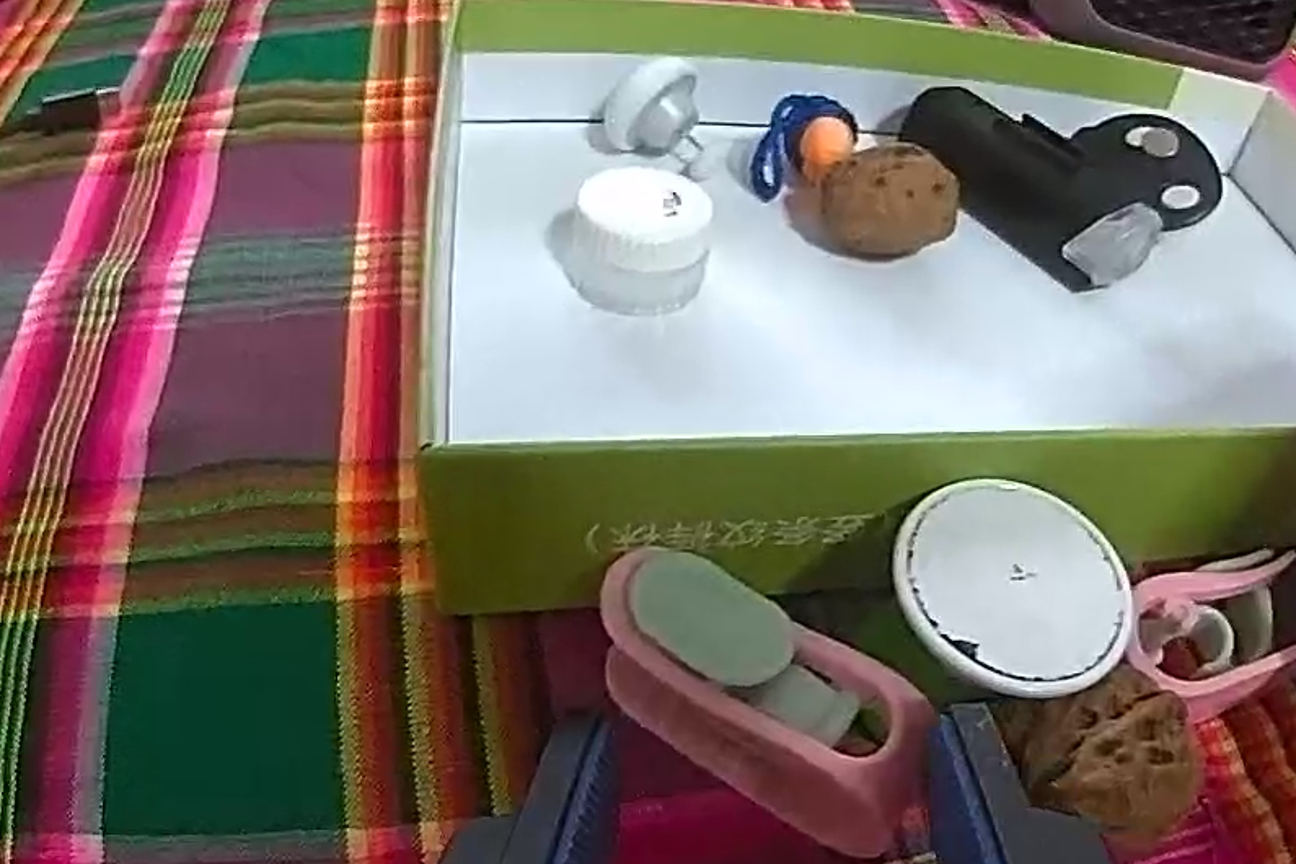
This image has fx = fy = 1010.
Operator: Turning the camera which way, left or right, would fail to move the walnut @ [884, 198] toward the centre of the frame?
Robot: left
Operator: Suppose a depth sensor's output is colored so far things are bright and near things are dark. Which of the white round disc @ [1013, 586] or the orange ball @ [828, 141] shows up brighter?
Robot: the orange ball
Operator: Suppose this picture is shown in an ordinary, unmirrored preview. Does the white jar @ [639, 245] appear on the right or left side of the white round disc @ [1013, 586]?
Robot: left
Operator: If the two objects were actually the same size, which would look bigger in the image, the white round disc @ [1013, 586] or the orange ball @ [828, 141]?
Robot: the white round disc
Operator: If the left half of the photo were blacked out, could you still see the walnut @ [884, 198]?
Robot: yes
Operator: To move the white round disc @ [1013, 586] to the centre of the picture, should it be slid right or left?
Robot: left
